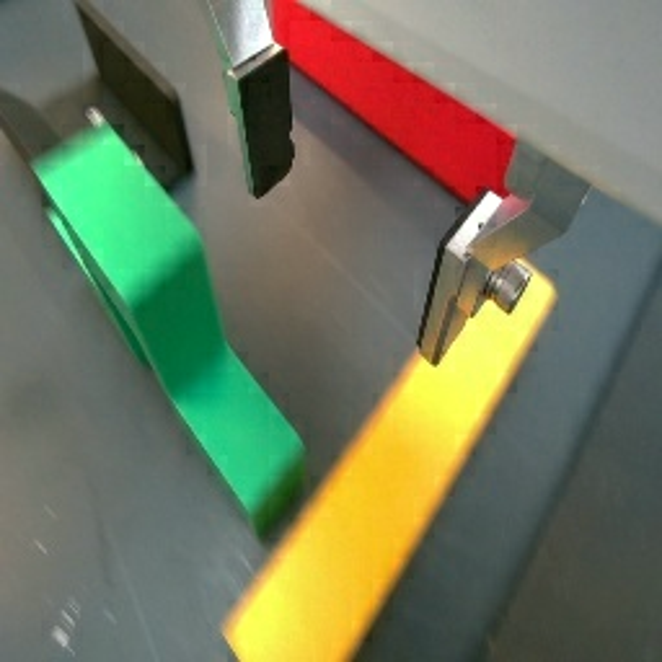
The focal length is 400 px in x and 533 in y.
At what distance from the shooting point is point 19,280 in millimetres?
247

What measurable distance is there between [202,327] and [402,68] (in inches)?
7.97

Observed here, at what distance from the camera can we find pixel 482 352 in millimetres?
198

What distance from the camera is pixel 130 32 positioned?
35.8 centimetres

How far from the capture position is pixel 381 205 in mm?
286

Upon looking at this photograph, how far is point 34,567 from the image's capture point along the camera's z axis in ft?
0.60

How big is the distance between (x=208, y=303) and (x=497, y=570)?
163 mm

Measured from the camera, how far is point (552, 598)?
17.0 centimetres

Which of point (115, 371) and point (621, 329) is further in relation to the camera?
point (621, 329)

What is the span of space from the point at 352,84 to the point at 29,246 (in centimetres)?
24.1

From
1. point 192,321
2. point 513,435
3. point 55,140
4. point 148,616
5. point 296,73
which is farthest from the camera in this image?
point 296,73

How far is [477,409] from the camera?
18.5 cm

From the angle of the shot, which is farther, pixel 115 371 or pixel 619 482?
pixel 115 371

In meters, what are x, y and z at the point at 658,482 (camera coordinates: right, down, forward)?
(0.148, 0.050, 0.177)

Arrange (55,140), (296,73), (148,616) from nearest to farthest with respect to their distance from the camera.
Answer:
1. (148,616)
2. (55,140)
3. (296,73)

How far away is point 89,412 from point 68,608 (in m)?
0.07

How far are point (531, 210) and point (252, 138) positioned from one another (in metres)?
0.11

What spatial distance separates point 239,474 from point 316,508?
0.03m

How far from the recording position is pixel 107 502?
197 millimetres

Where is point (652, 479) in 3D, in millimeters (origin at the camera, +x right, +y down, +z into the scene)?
(147, 50, 179)

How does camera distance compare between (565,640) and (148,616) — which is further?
(148,616)

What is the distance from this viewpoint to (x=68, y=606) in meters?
0.18

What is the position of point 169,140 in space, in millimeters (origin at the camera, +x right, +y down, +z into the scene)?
(-106, -98, 276)
